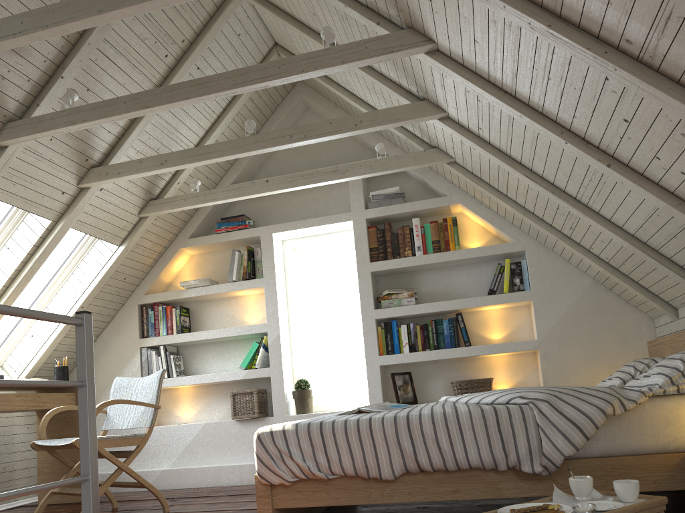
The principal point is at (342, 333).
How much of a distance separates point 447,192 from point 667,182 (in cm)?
204

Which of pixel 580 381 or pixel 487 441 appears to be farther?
pixel 580 381

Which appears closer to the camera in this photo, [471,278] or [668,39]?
[668,39]

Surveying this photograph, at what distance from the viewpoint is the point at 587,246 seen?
3.23 m

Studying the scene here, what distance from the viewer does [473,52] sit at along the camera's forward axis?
2170mm

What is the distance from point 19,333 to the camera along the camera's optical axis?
13.5 feet

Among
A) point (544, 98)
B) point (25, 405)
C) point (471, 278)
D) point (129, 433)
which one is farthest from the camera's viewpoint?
point (129, 433)

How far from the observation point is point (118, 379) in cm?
359

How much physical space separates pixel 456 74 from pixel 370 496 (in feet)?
5.47

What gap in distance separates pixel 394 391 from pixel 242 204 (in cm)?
192

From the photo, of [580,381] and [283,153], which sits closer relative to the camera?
[580,381]

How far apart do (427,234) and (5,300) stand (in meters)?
2.69

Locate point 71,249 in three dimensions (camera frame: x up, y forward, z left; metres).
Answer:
(0.58, 4.06, 1.87)

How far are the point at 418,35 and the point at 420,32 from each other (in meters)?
0.01

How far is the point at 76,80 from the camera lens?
292cm

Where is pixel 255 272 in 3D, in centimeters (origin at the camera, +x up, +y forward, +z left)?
(45, 436, 65)

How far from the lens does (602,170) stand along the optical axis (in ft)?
7.24

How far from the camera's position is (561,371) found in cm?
372

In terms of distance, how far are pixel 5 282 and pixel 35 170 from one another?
758mm

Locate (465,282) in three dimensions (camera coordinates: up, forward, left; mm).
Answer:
(355, 4114, -863)

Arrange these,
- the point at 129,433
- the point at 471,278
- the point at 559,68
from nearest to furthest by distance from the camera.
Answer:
the point at 559,68
the point at 471,278
the point at 129,433

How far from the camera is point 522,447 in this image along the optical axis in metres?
1.94

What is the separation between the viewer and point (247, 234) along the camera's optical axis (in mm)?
4333
